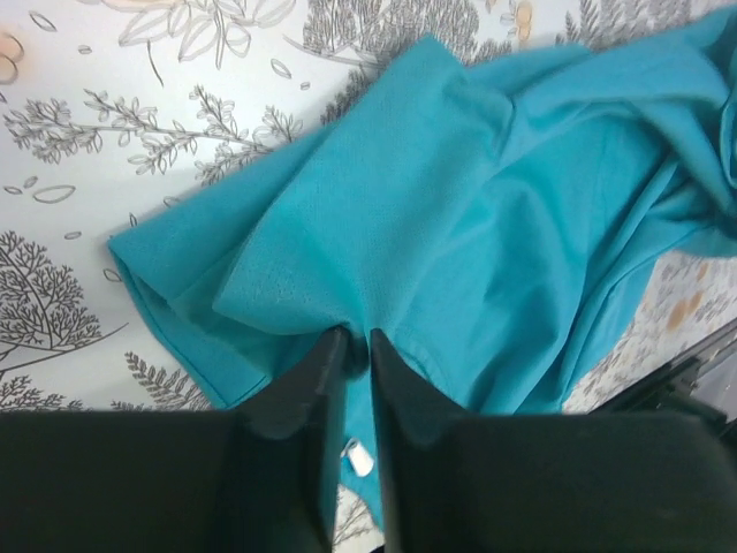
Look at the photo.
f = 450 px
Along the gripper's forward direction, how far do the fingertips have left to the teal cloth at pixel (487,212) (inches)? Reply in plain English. Depth-wise, along the approach, the teal cloth at pixel (487,212) lies in front of the fingers by 4.2 in.
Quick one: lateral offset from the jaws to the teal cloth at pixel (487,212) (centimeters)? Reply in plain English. The horizontal offset in the image from the tool tip to the teal cloth at pixel (487,212) is 7.1 cm right.
